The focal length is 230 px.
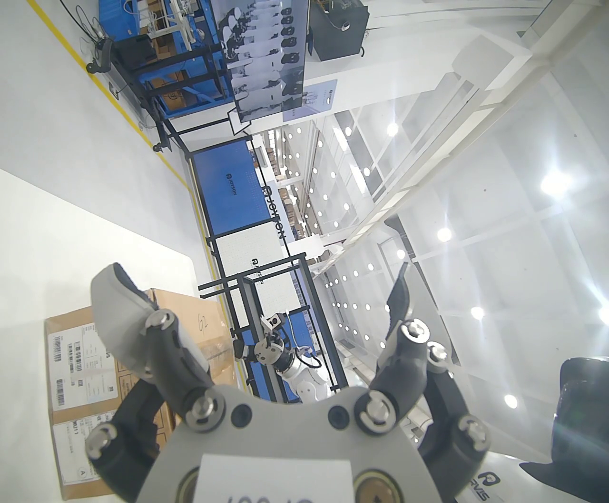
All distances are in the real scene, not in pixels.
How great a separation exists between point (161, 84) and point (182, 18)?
2.521 ft

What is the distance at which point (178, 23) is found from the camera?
1953 mm

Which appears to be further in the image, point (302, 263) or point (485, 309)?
point (485, 309)

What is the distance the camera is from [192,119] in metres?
3.16

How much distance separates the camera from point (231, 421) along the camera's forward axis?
60mm

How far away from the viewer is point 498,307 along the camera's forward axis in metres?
4.03

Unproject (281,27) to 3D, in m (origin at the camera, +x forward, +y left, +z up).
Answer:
(1.986, 0.086, 2.106)

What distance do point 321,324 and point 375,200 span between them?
4.84m

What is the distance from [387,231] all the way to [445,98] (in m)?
2.86

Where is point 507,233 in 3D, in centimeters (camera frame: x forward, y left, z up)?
(377.7, -378.0, 38.4)

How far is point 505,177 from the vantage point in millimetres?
3752

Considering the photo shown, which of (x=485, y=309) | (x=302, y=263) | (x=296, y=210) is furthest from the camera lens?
(x=296, y=210)

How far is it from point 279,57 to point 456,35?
3.36 m

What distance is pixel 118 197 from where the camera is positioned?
63.61 inches

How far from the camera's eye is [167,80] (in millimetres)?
2448

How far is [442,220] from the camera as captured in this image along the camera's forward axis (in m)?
4.68

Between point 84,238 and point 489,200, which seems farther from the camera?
point 489,200

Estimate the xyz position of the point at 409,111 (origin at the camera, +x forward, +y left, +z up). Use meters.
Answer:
(4.469, -2.395, 2.922)

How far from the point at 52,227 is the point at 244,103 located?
9.380ft

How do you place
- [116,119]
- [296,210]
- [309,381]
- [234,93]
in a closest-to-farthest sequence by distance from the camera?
[309,381] < [116,119] < [234,93] < [296,210]

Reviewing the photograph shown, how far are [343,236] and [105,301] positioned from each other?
5758 mm

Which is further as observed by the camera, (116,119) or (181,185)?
(181,185)

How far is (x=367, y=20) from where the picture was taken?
2.74 metres
